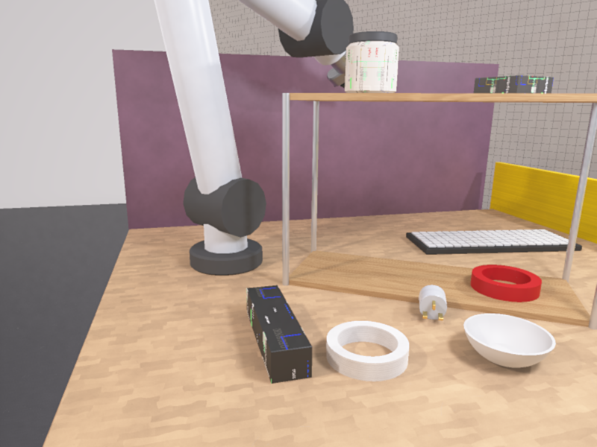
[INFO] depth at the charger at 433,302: 64.3 centimeters
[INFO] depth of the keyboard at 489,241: 98.8 centimeters
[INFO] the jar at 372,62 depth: 69.8 centimeters
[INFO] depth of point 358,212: 135.3 centimeters
